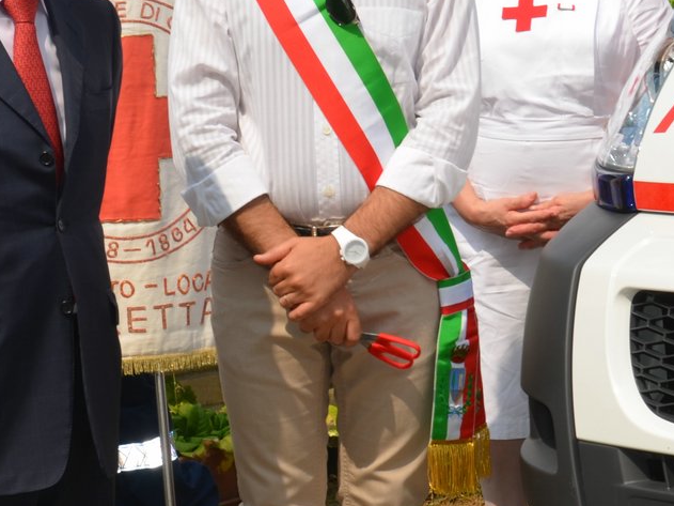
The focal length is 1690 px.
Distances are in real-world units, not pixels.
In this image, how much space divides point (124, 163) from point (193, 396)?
1.85m

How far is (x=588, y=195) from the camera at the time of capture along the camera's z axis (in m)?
4.96

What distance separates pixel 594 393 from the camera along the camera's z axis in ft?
12.4

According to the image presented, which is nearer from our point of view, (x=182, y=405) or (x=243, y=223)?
(x=243, y=223)

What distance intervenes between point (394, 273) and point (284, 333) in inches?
12.0

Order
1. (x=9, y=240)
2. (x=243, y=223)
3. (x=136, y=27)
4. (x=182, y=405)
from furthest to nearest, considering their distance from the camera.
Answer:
(x=182, y=405), (x=136, y=27), (x=243, y=223), (x=9, y=240)

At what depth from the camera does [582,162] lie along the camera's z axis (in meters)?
4.98

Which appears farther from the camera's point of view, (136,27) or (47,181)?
(136,27)

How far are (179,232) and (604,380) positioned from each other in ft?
5.27

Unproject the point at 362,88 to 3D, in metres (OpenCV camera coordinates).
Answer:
(0.06, -0.40, 4.09)

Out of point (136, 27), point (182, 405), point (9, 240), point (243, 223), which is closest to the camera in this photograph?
point (9, 240)

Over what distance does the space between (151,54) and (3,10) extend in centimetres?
142

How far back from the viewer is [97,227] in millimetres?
3558

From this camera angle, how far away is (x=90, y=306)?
136 inches

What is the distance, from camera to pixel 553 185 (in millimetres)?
4997

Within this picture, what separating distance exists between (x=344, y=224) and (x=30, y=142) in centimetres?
95

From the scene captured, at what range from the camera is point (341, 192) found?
161 inches

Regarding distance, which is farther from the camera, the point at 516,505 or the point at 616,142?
the point at 516,505

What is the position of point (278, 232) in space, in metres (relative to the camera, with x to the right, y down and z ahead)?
(-0.14, -0.05, 4.05)

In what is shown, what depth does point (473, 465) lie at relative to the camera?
4.75 m

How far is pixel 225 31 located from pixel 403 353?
2.94 ft

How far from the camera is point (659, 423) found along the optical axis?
3.66 m

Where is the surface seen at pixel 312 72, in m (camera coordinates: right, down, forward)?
(-0.06, -0.44, 4.10)
